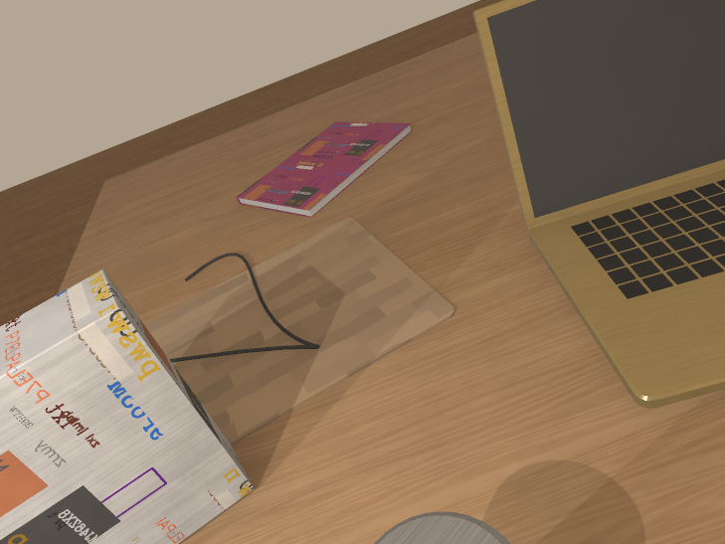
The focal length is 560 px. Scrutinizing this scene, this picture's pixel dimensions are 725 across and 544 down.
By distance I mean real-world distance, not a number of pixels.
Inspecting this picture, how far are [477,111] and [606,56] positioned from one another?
33.2 centimetres

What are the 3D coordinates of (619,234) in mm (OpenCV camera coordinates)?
(227, -33, 499)

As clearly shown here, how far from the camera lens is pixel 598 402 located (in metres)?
0.388

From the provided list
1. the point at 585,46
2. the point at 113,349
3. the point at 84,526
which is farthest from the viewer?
the point at 585,46

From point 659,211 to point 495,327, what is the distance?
189 mm

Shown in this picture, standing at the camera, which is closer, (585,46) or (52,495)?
(52,495)

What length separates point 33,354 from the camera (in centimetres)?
29.6

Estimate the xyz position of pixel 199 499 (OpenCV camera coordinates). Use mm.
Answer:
(-115, 161, 389)

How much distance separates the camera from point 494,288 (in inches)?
20.14

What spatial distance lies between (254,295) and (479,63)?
0.625 meters

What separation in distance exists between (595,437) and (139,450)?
0.294 metres

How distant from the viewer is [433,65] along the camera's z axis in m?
1.050

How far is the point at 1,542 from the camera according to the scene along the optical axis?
32.3cm

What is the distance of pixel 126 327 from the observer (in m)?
0.314

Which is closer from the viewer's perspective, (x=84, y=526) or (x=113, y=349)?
(x=113, y=349)

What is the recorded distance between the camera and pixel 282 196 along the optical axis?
0.773 m

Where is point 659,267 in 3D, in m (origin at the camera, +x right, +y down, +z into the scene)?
(0.239, -0.004, 0.455)

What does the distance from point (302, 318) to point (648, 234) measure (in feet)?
1.066

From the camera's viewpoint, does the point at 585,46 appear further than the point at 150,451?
Yes

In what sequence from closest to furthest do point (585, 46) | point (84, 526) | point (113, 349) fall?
point (113, 349) < point (84, 526) < point (585, 46)

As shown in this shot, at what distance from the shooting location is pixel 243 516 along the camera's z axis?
0.400m

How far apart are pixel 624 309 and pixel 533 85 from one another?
21.6cm

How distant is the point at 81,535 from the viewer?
35.0 centimetres
